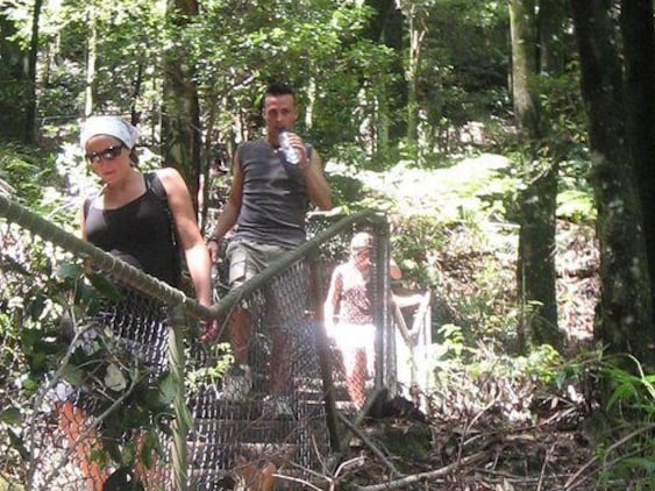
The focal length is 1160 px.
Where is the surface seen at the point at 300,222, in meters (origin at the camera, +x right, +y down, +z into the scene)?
(-0.15, -0.13, 6.64)

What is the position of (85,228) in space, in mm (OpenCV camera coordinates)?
(-1045, -73, 4994)

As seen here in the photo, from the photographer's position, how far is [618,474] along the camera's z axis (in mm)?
4902

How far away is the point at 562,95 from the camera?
11.9 meters

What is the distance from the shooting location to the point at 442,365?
9427 mm

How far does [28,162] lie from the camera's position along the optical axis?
14.0 metres

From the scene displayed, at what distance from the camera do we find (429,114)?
79.8 feet

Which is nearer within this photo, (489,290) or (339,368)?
(339,368)

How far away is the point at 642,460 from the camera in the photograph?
15.0 feet

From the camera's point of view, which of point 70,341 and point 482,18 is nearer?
point 70,341

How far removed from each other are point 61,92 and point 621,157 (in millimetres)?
18679

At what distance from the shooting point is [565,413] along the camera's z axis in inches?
289

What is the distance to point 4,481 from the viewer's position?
300cm

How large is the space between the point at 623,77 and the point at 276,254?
308 centimetres

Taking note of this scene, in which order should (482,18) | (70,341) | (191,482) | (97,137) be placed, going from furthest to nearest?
1. (482,18)
2. (97,137)
3. (191,482)
4. (70,341)

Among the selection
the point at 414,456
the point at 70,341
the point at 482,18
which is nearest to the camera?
the point at 70,341

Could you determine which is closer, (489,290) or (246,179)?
(246,179)

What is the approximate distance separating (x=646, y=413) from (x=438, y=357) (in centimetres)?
513

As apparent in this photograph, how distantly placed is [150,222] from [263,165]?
1.80 metres

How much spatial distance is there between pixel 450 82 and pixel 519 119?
1515 centimetres

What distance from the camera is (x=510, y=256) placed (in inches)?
669

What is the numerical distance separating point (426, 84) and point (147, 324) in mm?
21934

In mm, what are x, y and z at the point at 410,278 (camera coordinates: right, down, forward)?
(1102, 442, 15447)
